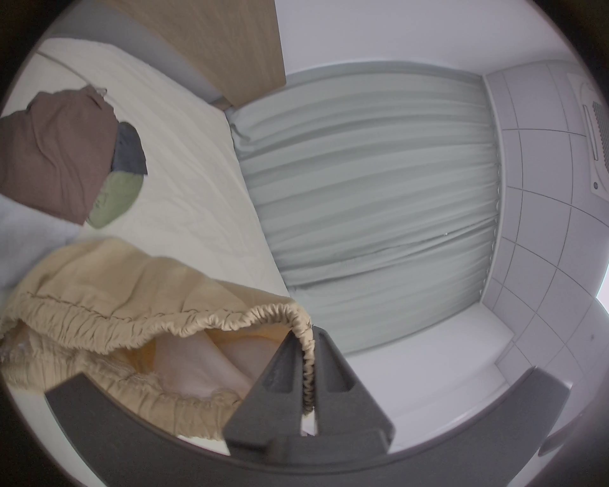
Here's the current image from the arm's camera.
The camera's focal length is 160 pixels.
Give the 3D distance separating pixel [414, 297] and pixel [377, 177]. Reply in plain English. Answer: Straight-line distance, pixel [414, 297] to pixel [377, 177]: 129.9 cm.
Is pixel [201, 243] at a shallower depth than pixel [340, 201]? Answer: Yes
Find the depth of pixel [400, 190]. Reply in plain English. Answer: Relative to the camera, pixel [400, 190] sits at a depth of 114.2 cm.
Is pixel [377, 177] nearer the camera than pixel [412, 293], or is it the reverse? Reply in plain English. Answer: In the depth comparison of pixel [377, 177] and pixel [412, 293], the closer one is pixel [377, 177].
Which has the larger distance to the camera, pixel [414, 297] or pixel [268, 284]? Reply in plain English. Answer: As for pixel [414, 297] and pixel [268, 284], the farther away is pixel [414, 297].
